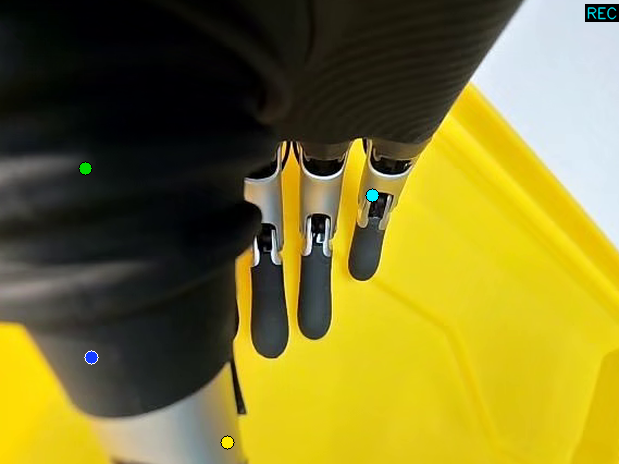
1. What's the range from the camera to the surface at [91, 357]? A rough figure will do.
0.05m, roughly.
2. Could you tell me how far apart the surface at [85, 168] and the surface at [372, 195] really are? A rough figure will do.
roughly 0.11m
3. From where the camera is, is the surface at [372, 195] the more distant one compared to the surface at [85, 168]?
yes
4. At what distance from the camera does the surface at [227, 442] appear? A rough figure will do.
Its depth is about 0.06m.
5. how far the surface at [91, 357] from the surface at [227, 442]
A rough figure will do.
About 0.03m, straight-line.
